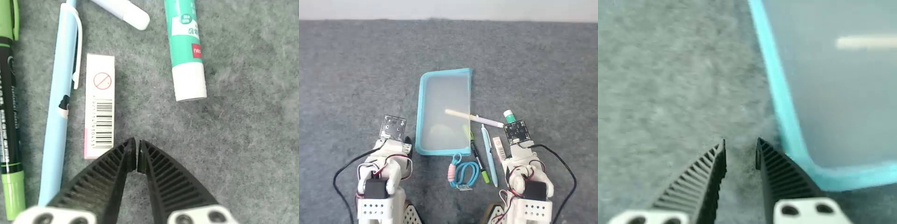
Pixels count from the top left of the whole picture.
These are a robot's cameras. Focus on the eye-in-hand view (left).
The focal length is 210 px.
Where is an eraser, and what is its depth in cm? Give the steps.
Location: (99, 105)
Opposite edges: (85, 106), (114, 107)
Size in the image = √((114 - 85)² + (107 - 106)²) = 29 px
Physical size ≈ 1.6 cm
Distance from the camera = focal length · physical size / size in the image = 210 · 1.6 / 29 = 11.6 cm
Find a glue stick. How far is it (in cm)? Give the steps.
Location: (185, 52)
Opposite edges: (169, 51), (201, 47)
Size in the image = √((201 - 169)² + (51 - 47)²) = 32 px
Physical size ≈ 2.0 cm
Distance from the camera = focal length · physical size / size in the image = 210 · 2.0 / 32 = 13.1 cm
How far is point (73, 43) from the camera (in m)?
0.124
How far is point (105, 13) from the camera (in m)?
0.138
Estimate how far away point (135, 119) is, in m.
0.136
